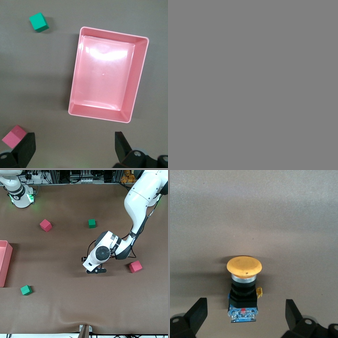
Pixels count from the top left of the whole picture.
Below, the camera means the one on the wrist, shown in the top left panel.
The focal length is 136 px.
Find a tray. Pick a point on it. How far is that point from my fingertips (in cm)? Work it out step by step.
Where the fingertips would meet: pixel (75, 133), depth: about 16.4 cm
Tray: pixel (108, 77), depth: about 58.5 cm
Forward = object depth - fingertip depth = 58.5 - 16.4 = 42.1 cm
Right of the fingertips: about 11.5 cm
Down from the fingertips: about -9.2 cm
Straight-line distance = sqrt(forward^2 + right^2 + down^2) = sqrt(42.1^2 + 11.5^2 + (-9.2)^2) = 44.6 cm
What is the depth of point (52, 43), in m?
0.559
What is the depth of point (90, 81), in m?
0.589
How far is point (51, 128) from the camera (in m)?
0.629
